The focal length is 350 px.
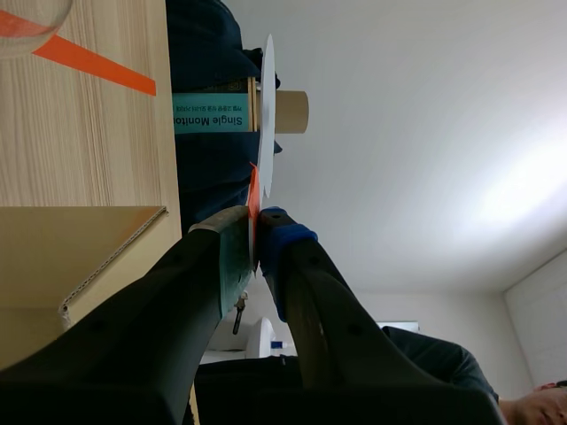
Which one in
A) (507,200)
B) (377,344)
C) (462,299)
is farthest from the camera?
(462,299)

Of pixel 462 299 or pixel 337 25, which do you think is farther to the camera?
pixel 462 299

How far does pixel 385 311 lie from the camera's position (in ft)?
7.782

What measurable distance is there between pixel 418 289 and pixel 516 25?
5.822 feet

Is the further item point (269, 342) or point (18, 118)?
point (269, 342)

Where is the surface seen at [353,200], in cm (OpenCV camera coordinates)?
(28.6, -4.4, 155.4)

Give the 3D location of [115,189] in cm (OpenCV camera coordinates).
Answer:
(-17.1, -2.0, 34.0)

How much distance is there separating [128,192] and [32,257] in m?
0.237

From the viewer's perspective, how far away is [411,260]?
2002 mm

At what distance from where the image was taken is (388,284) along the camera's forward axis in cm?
227.7

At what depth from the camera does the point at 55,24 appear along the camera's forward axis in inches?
5.15

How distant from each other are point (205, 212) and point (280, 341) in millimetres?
1960

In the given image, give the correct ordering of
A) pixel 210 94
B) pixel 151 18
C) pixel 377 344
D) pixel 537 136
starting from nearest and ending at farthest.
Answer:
pixel 377 344 → pixel 151 18 → pixel 210 94 → pixel 537 136

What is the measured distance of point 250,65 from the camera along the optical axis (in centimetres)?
56.7

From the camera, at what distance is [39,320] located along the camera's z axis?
0.110 metres

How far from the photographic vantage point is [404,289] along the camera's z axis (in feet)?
7.613

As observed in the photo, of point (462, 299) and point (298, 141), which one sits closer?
point (298, 141)

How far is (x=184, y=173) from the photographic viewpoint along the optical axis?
0.574 metres

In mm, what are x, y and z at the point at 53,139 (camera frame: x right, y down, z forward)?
(-174, -52, 252)

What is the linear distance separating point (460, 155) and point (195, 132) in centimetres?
108.7

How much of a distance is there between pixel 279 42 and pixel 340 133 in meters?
0.395

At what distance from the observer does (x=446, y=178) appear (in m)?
1.412

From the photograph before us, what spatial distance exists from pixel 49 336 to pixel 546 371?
2554mm
